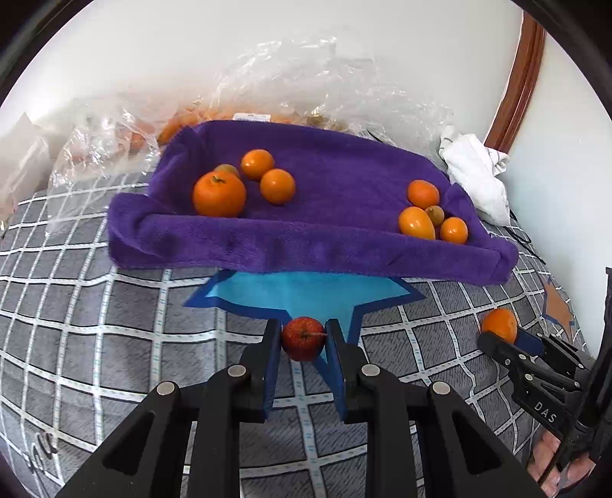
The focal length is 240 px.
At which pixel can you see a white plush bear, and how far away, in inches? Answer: This image doesn't seem to have a white plush bear in it.
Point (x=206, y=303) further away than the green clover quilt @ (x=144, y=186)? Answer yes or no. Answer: I can't see the green clover quilt here.
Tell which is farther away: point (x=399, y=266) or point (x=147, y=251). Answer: Point (x=399, y=266).
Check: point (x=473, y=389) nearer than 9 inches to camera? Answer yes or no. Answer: Yes.
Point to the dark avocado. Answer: I can't find the dark avocado in this picture.
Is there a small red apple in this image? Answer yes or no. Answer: Yes.
